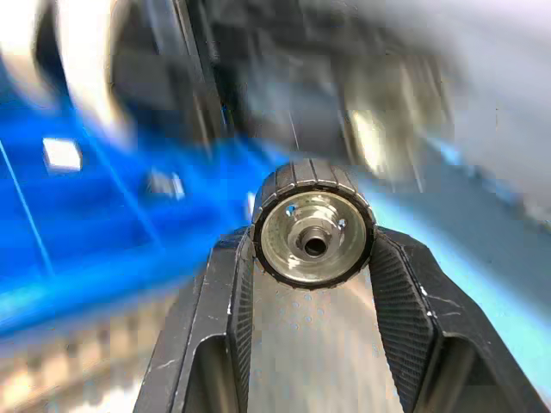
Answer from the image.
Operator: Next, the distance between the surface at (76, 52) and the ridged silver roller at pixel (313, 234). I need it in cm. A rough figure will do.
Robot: 8 cm.
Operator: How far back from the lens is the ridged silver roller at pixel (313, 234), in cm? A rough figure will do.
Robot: 9 cm.
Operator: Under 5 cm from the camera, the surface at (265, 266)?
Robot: No.
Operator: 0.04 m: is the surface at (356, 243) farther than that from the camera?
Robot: Yes.
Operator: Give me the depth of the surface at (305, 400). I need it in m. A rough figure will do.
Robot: 0.20 m.
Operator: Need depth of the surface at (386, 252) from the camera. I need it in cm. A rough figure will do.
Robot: 8 cm.
